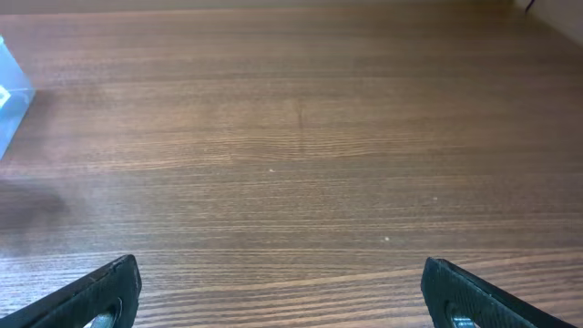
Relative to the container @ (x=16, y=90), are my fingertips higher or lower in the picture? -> lower
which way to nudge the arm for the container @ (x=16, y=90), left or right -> left
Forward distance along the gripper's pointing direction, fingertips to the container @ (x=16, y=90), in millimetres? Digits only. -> 267
